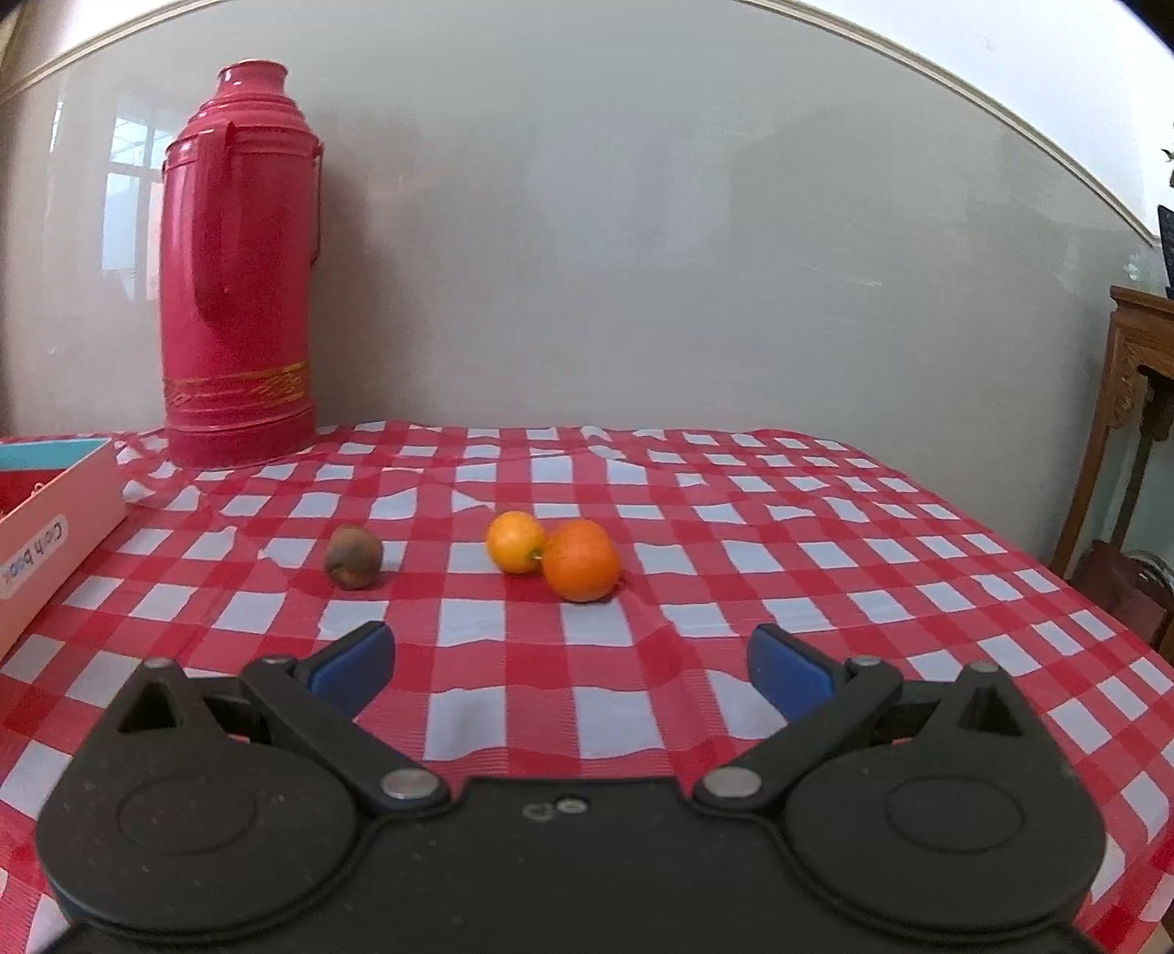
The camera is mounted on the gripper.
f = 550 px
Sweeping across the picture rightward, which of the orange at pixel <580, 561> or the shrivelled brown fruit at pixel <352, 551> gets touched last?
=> the orange
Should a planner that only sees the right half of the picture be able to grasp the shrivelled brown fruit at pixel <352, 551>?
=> no
